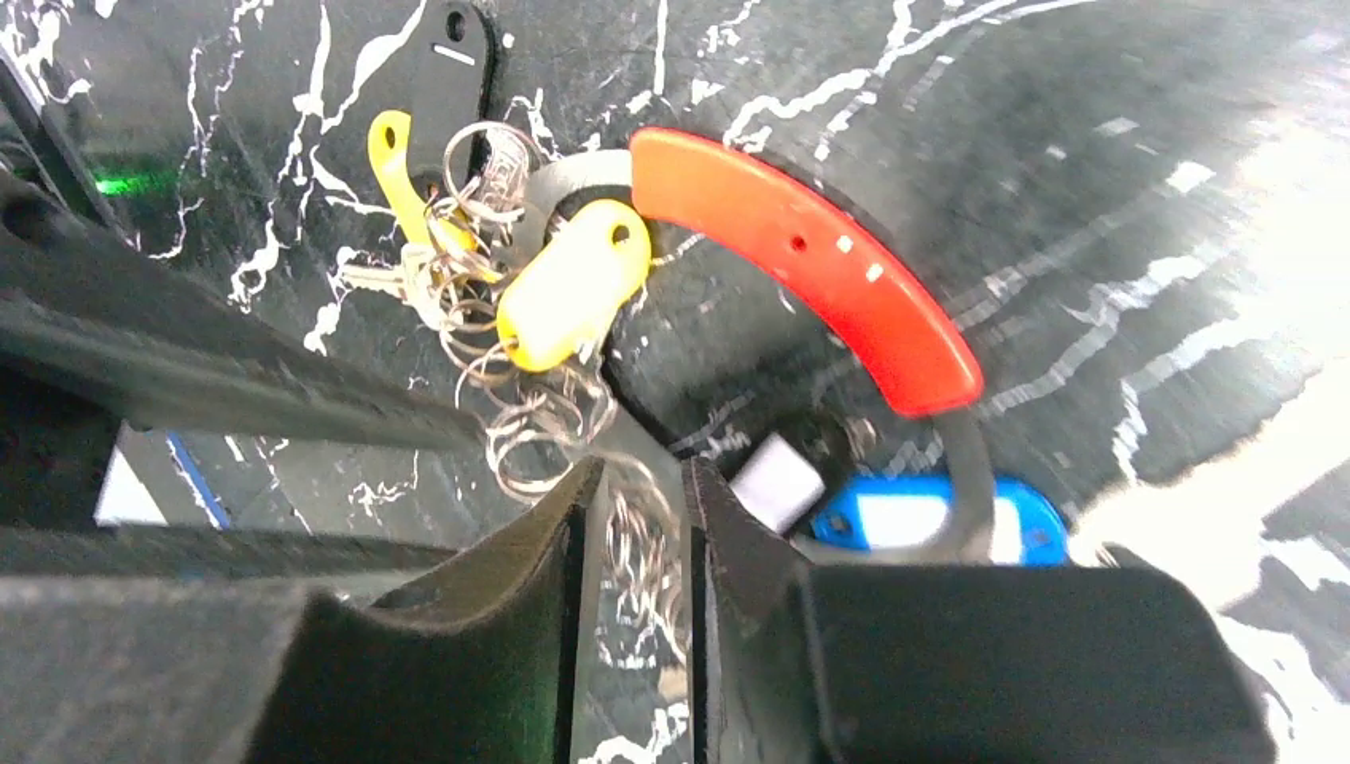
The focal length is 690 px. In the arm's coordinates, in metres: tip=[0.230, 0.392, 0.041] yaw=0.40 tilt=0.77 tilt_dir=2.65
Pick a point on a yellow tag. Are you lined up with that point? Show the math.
Yellow tag: at (559, 303)
Where the gripper would land, going straight down: (685, 441)
Error right in the image: about -0.025 m
Error up in the image: about 0.033 m
Image right, in the arm's axes = (cos(yaw), sin(yaw)) = (cos(0.40), sin(0.40)) = (0.921, 0.389)
Image up, in the arm's axes = (-sin(yaw), cos(yaw)) = (-0.389, 0.921)
Move = error right * image right + error up * image up = -0.025 * (0.921, 0.389) + 0.033 * (-0.389, 0.921) = (-0.036, 0.021) m
Target = tip + move = (0.230, 0.392) + (-0.036, 0.021) = (0.194, 0.413) m
Length of the move = sqrt((-0.036)^2 + 0.021^2) = 0.042 m
Lined up (within 0.02 m)? 0.042 >= 0.02, so no
